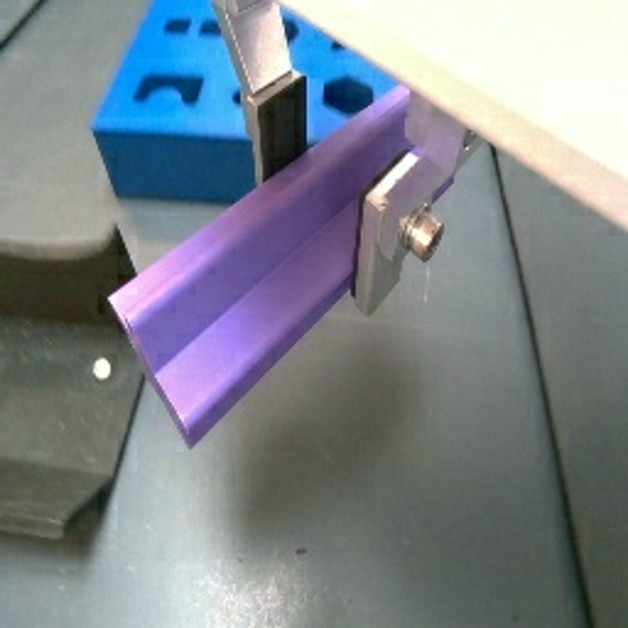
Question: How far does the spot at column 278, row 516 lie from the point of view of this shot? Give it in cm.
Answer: 20.6 cm.

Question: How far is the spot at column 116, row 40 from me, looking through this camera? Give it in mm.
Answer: 426 mm.

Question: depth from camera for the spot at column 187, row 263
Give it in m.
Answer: 0.109 m.

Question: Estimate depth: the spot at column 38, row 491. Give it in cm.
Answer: 18.6 cm.

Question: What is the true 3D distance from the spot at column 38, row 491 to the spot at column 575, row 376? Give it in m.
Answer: 0.294 m.

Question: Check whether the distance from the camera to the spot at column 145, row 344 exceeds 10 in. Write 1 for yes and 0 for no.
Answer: 0

